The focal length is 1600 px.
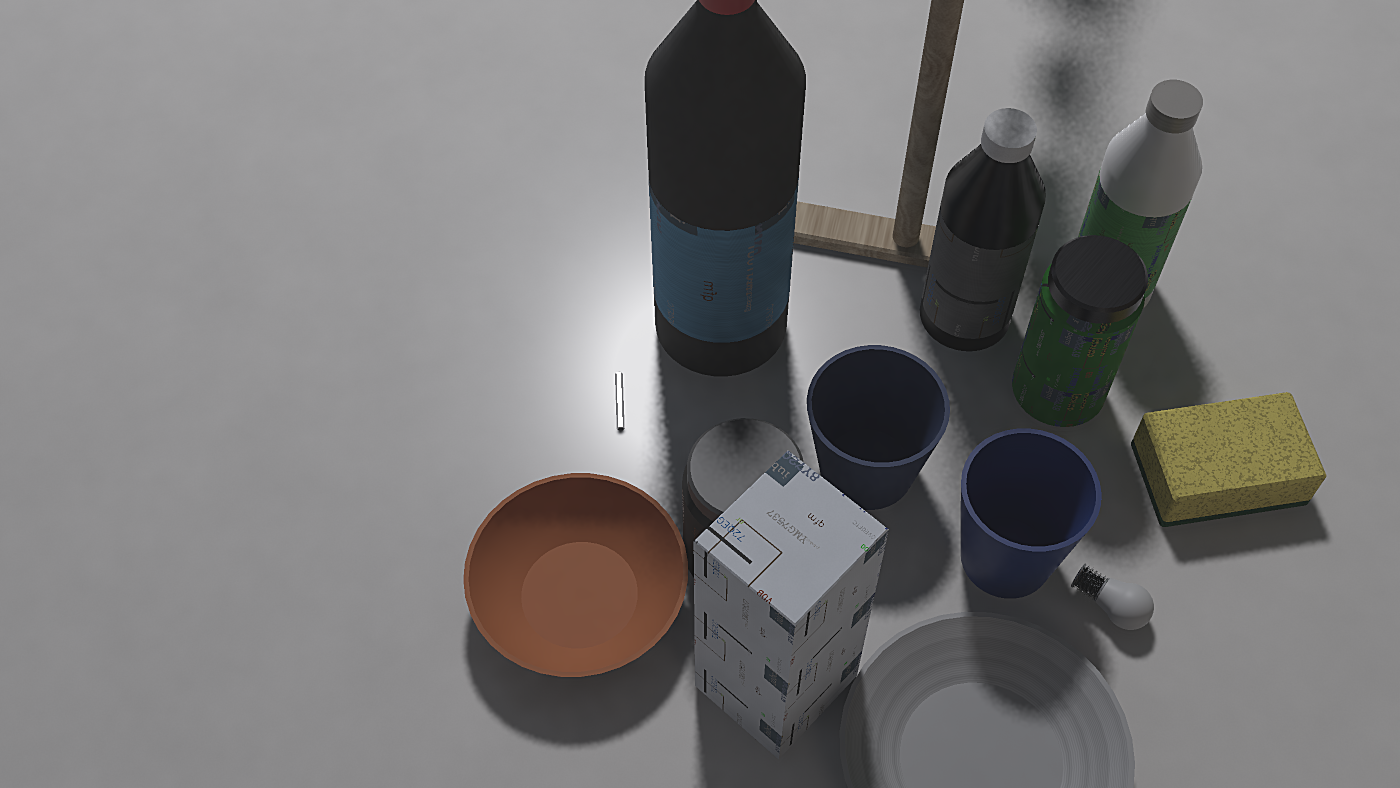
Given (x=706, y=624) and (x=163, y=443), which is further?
(x=163, y=443)

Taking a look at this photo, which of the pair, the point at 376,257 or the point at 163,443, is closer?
the point at 163,443

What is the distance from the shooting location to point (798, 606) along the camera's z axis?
0.753m

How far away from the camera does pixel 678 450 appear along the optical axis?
1015 mm

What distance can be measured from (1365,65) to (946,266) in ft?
1.394

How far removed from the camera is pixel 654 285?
101.5cm

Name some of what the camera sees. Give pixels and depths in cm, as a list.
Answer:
- bowl (575,574): 96.5 cm
- jar (1079,330): 92.8 cm

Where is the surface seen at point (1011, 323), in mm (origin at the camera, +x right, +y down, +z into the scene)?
(207, -47, 1066)

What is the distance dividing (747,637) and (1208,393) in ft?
1.316

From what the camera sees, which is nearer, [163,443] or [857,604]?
[857,604]

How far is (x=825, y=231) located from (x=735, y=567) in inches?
15.24

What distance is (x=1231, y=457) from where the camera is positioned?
0.970 metres

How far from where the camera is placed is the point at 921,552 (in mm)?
977

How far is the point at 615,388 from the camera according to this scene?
1.036m

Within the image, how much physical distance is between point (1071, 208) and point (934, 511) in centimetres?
26.4

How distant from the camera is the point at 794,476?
790 millimetres

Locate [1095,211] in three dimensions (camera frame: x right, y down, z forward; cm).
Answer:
(24.8, -11.5, 100.6)

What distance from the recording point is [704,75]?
83.1 centimetres
